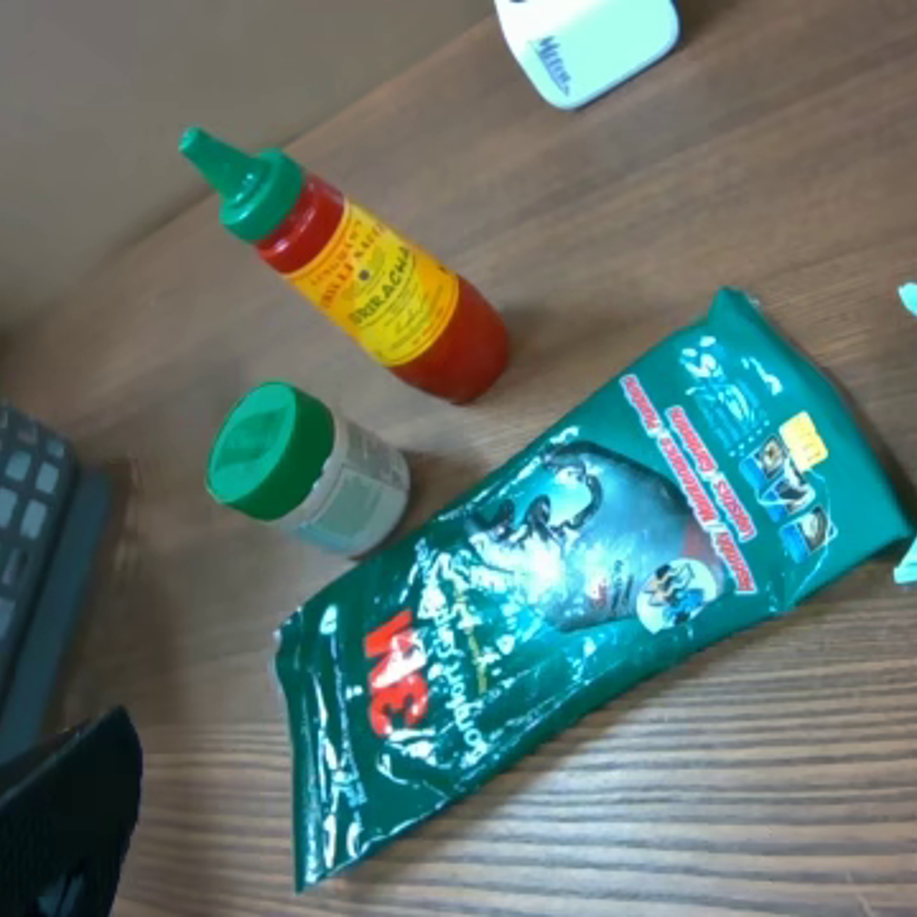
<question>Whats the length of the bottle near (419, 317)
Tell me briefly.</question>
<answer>Estimated 17.8 centimeters.</answer>
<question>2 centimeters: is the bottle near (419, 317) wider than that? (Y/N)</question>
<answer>Y</answer>
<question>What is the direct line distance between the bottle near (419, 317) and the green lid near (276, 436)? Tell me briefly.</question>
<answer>Somewhere around 8.7 centimeters.</answer>
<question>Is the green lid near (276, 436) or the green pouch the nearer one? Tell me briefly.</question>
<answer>That's the green pouch.</answer>
